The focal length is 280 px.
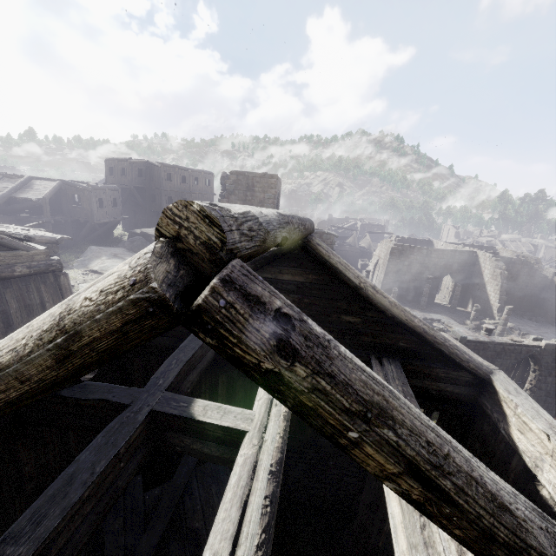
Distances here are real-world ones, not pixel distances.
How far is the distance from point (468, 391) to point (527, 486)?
5.78 ft

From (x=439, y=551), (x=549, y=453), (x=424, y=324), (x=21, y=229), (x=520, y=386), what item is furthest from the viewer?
(x=520, y=386)

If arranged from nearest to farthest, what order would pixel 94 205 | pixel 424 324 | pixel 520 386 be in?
pixel 424 324
pixel 520 386
pixel 94 205

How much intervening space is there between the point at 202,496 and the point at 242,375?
280 centimetres

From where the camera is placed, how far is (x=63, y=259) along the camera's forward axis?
2042cm

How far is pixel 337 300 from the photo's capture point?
6.16m

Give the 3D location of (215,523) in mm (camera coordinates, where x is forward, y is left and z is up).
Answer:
(2977, 674, -2628)

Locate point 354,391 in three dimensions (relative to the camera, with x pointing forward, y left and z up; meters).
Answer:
(1.33, -0.36, -0.54)

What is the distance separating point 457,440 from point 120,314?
8.36 metres

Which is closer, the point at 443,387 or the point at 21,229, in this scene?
the point at 443,387

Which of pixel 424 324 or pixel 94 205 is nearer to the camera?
pixel 424 324

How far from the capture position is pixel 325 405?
132cm

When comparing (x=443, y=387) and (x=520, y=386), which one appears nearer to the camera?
(x=443, y=387)

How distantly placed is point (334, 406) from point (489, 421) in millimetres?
6620

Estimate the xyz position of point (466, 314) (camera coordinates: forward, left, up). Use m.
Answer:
(31.66, -21.52, -4.20)

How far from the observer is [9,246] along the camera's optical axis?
8.83 m

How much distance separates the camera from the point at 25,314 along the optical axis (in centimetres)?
940

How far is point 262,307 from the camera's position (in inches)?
51.9

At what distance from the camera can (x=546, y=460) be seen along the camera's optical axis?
4289mm

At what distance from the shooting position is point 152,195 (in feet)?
112

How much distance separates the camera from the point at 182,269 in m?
1.46

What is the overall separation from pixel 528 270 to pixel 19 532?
4480 cm

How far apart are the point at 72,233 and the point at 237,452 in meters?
27.9
